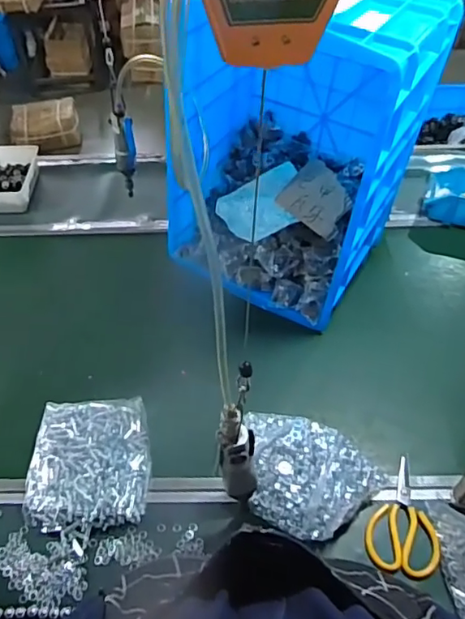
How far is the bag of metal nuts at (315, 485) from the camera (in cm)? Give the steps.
Opposite edges: (255, 476), (387, 476)
Real span ≈ 20.7 cm
Apparent span = 387 - 255 = 132 px
Focal length ≈ 540 px
Distance from the camera = focal length * real span / apparent span = 540 * 20.7 / 132 = 84.7 cm
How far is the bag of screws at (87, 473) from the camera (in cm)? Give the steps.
Opposite edges: (102, 400), (103, 529)
Real span ≈ 21.6 cm
Apparent span = sqrt((103 - 102)^2 + (529 - 400)^2) = 129 px
Distance from the camera = focal length * real span / apparent span = 540 * 21.6 / 129 = 90.4 cm
